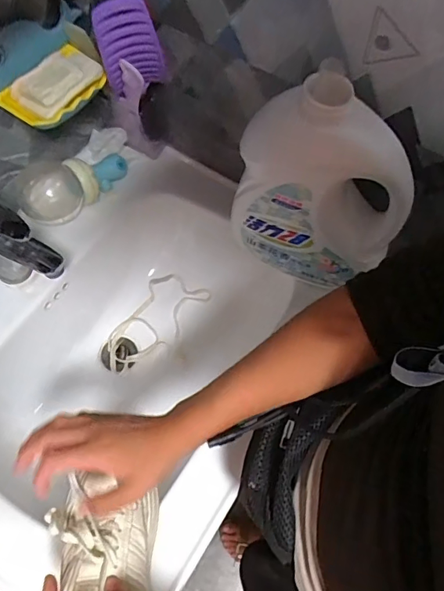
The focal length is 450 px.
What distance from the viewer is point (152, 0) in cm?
53.7

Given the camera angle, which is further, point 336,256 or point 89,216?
point 89,216

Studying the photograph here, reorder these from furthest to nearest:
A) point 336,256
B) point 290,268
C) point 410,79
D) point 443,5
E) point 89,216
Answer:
point 89,216, point 290,268, point 336,256, point 410,79, point 443,5

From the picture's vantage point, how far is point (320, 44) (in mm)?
456

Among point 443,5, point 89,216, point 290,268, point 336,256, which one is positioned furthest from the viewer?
point 89,216

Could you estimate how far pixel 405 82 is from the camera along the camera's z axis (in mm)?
433

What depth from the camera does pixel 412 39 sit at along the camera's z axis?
395 millimetres

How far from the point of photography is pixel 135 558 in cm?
43.7

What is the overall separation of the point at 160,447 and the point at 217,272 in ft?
1.257

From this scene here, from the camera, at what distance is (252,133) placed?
47.2cm

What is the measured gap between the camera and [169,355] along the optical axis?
73.9 cm

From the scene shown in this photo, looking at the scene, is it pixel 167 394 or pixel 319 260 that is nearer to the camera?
pixel 319 260

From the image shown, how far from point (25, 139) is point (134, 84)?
172 millimetres

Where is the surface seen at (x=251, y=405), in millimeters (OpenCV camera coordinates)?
(26, 98, 404)

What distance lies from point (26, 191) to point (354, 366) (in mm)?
493

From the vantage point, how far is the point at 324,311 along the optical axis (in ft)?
1.253

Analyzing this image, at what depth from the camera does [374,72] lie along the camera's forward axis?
442mm

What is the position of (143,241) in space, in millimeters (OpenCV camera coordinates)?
(-125, -86, 734)

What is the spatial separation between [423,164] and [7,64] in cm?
47.3

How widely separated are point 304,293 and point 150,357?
268mm

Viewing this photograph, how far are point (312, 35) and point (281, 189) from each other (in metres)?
0.150

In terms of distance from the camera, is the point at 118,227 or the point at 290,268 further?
the point at 118,227

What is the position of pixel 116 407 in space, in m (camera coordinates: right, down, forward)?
(-0.163, 0.175, 0.710)
